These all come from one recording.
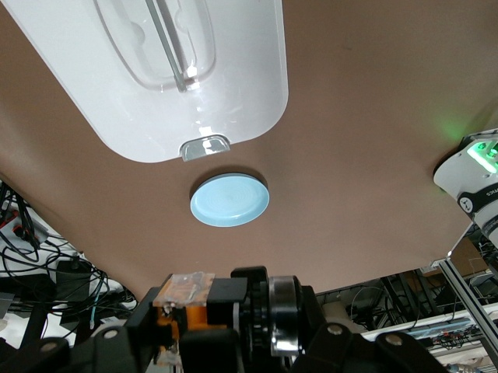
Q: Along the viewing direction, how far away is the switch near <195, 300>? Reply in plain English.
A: Its depth is about 131 mm.
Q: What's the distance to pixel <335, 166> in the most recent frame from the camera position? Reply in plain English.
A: It's about 719 mm away.
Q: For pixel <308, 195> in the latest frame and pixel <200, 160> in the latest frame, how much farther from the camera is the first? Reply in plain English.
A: Pixel <308, 195> in the latest frame sits 153 mm further back.
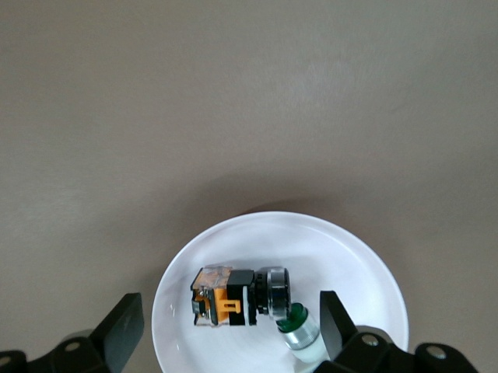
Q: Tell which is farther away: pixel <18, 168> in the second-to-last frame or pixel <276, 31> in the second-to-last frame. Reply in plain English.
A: My answer is pixel <18, 168> in the second-to-last frame.
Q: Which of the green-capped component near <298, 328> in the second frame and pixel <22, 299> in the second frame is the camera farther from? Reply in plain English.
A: Pixel <22, 299> in the second frame, by depth.
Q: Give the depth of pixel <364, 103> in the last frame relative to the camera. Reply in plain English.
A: Maybe 208 mm.
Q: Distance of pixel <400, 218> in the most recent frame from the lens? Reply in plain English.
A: 218 mm.
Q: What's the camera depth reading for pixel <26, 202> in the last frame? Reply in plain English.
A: Pixel <26, 202> in the last frame sits about 238 mm away.
